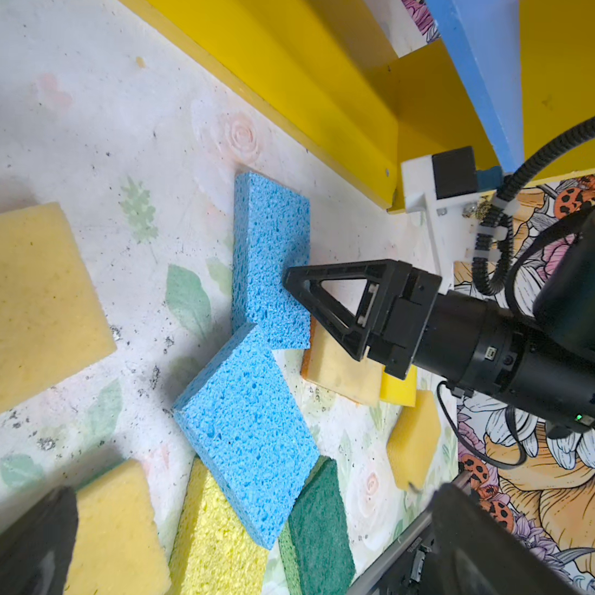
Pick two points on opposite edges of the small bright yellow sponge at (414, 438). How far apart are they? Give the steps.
True size ≈ 12.5 cm
Edges: (398, 486), (430, 391)
Apparent size = √((430 - 398)² + (486 - 391)²) = 100 px
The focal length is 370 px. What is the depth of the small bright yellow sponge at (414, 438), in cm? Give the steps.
Distance from the camera = focal length × true size / apparent size = 370 × 12.5 / 100 = 46.2 cm
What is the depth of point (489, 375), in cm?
23.2
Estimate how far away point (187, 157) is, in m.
0.239
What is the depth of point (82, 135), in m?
0.190
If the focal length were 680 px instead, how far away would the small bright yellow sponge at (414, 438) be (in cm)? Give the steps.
Distance from the camera = focal length × true size / apparent size = 680 × 12.5 / 100 = 85.0 cm
